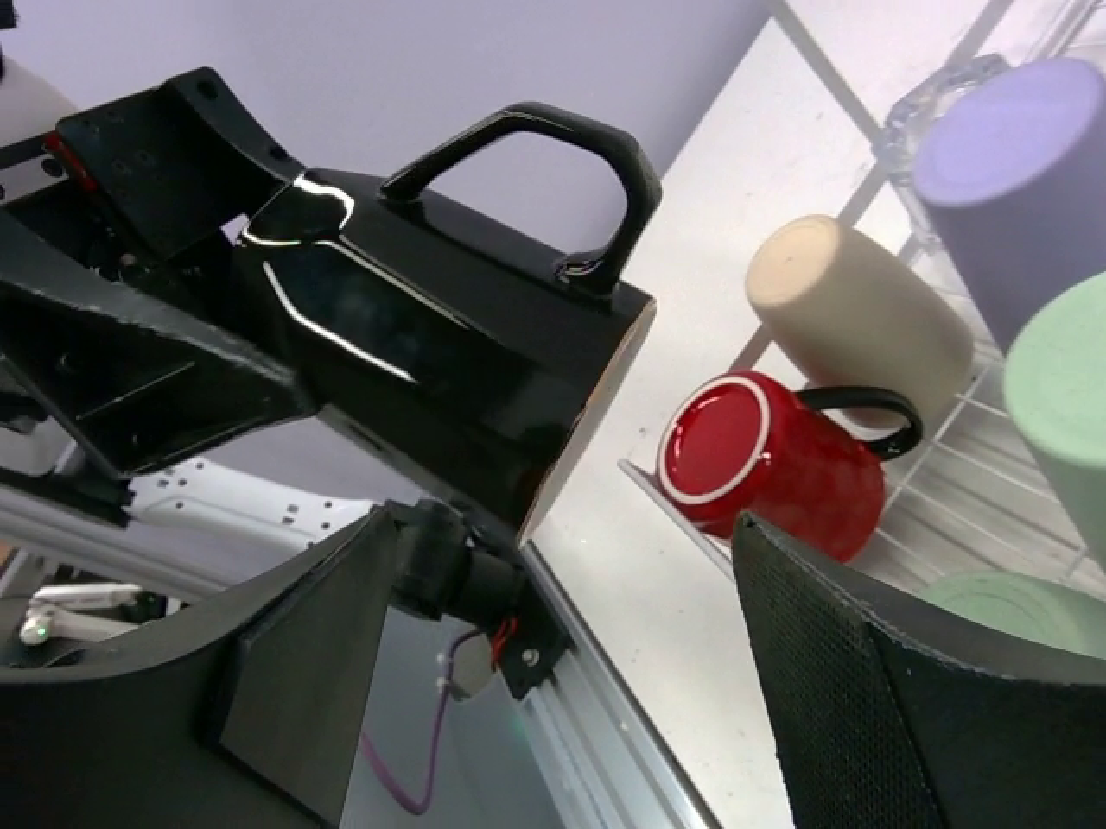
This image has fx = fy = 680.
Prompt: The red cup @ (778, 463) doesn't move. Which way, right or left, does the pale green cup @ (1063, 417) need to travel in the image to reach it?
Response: Left

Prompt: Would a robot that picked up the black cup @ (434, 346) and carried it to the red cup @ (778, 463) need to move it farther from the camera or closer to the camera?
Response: Farther

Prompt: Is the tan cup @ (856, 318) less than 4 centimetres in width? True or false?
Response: False

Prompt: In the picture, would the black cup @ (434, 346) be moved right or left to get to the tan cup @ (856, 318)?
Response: Right

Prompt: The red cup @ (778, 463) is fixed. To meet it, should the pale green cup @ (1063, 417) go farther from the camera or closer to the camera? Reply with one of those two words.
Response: Farther

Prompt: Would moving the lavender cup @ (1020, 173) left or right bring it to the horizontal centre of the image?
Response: Left

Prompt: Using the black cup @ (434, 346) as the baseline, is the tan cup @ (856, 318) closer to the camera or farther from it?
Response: Farther

